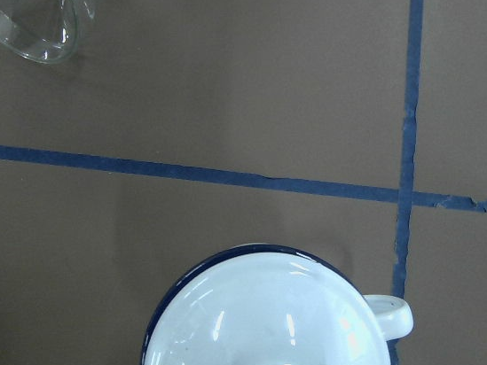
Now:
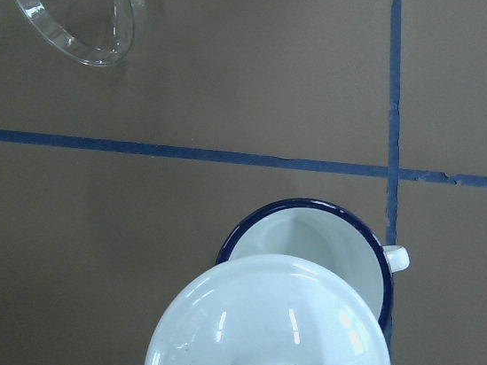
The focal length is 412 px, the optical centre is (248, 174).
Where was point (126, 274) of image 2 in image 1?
[76, 312]
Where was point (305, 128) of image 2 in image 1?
[296, 140]
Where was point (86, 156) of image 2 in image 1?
[32, 171]
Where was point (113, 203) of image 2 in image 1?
[63, 227]
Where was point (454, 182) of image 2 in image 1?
[483, 209]
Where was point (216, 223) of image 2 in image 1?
[184, 255]
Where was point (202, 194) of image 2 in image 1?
[168, 219]
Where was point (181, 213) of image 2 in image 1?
[142, 242]
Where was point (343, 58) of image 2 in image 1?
[347, 52]
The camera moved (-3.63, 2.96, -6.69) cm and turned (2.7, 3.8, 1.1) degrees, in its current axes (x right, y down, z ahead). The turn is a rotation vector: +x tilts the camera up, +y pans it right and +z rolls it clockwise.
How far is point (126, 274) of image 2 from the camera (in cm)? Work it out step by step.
In image 1: (76, 312)
Lens distortion: small
Corrected for the turn = (76, 312) rotated by (-2.7, -3.8, -1.1) degrees = (43, 342)
Shift in x = 43 - 126 = -83 px
Pixels from centre = 43 - 248 = -205 px
Depth = (focal length × move right - pixels from centre × move ahead) / shift = (412 × (-3.63) - (-205) × (-6.69)) / (-83) = (-1495.56 - 1371.45) / (-83) = -2867.01 / (-83) = 34.5 cm
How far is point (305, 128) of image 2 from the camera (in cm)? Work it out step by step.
In image 1: (296, 140)
Lens distortion: small
Corrected for the turn = (296, 140) rotated by (-2.7, -3.8, -1.1) degrees = (268, 159)
Shift in x = 268 - 305 = -37 px
Pixels from centre = 268 - 248 = 20 px
Depth = (focal length × move right - pixels from centre × move ahead) / shift = (412 × (-3.63) - 20 × (-6.69)) / (-37) = (-1495.56 - (-133.8)) / (-37) = -1361.76 / (-37) = 36.8 cm
